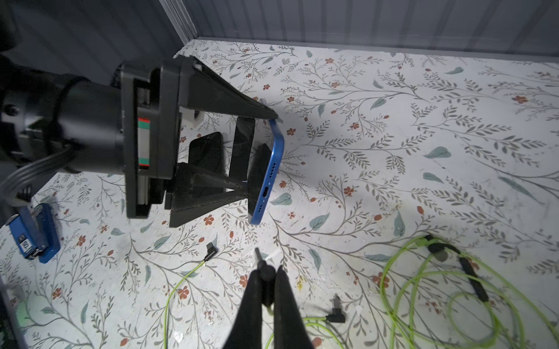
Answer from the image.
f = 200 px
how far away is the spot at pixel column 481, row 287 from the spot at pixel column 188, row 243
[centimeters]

Looks like 35.2 cm.

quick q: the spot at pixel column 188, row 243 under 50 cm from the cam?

yes

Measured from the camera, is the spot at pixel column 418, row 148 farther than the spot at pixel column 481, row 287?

yes

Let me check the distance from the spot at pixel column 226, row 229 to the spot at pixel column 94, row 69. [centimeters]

They're about 56.9 cm apart.

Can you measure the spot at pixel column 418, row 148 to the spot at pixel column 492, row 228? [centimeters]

Straight line: 11.6 cm.

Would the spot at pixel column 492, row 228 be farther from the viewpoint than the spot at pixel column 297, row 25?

no

